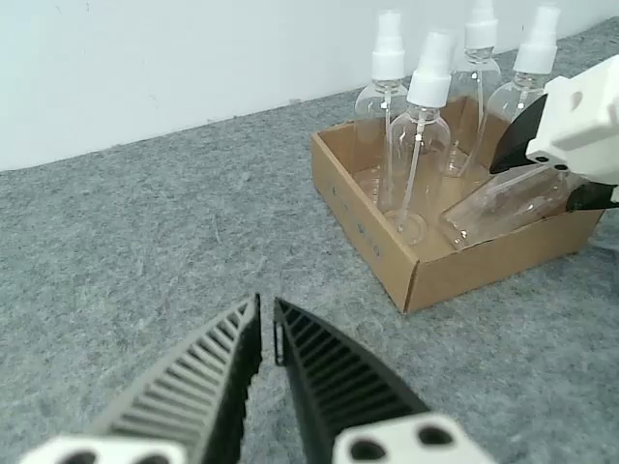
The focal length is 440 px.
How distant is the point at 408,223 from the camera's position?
334mm

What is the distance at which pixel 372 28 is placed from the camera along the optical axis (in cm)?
50.8

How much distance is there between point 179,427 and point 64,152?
447mm

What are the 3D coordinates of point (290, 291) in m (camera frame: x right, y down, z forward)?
(-0.012, 0.037, 0.290)

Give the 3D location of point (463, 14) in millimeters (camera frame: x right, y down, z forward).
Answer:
(189, -268, 532)

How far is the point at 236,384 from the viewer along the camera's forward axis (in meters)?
0.100

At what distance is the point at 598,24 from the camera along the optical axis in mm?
593

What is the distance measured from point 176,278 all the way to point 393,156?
175 millimetres

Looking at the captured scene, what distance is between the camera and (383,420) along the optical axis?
84 mm

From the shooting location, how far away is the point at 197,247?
0.328 meters

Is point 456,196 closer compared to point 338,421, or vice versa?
point 338,421

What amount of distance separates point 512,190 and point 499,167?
0.177 ft

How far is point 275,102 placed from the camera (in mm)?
515

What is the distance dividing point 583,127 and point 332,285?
16.8 centimetres

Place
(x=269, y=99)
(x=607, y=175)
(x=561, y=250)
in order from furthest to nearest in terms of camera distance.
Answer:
(x=269, y=99) → (x=561, y=250) → (x=607, y=175)

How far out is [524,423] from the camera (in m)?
0.215

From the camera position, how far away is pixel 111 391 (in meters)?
0.250

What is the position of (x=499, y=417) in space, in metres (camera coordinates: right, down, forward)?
(0.096, 0.091, 0.219)

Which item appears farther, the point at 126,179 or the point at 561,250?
the point at 126,179

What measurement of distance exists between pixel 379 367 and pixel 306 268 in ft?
0.689

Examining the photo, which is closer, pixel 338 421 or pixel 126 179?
pixel 338 421

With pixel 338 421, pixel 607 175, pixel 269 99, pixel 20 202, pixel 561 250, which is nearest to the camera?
pixel 338 421

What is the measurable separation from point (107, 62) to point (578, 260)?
16.85 inches
